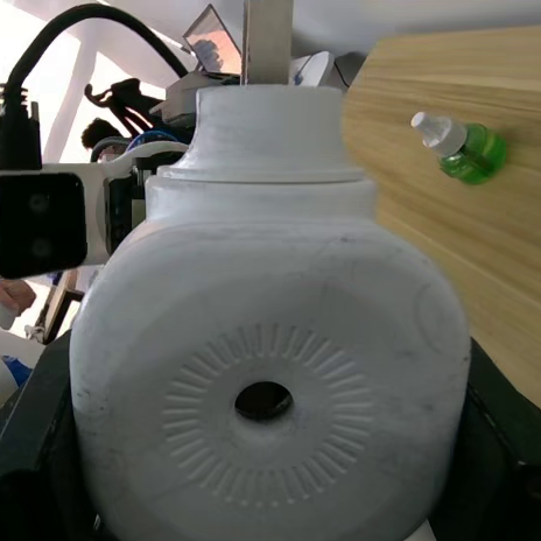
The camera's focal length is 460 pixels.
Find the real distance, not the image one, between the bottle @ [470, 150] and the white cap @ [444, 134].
About 2.9 cm
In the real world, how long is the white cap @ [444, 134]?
About 4.2 cm
